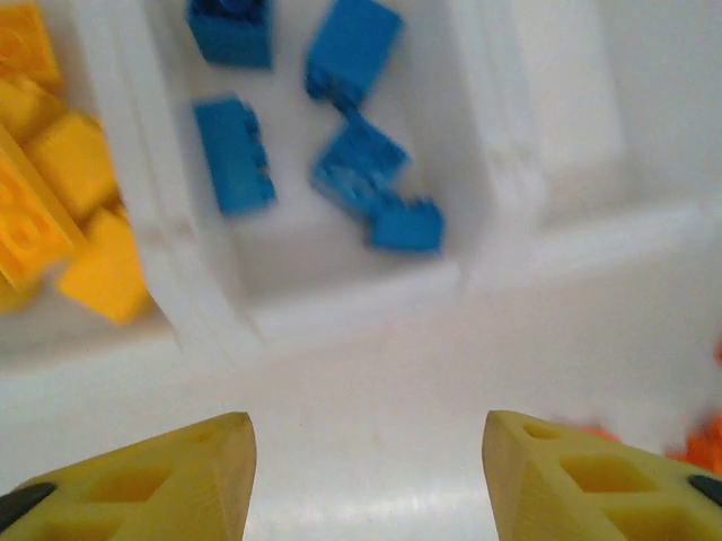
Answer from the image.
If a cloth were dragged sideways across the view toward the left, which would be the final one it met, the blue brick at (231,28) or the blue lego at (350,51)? The blue brick
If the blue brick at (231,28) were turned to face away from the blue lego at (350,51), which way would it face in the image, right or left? Left
